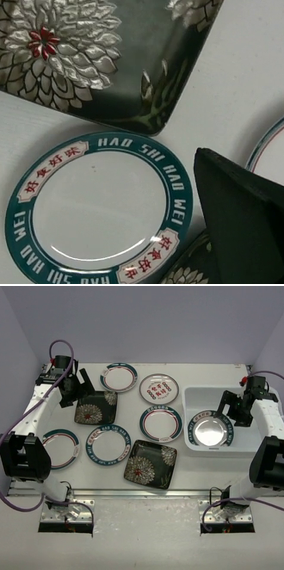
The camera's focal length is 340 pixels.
Prompt: How far is the square black plate near [95, 10] from the end effector fingertips in millimetres?
Response: Roughly 184 millimetres

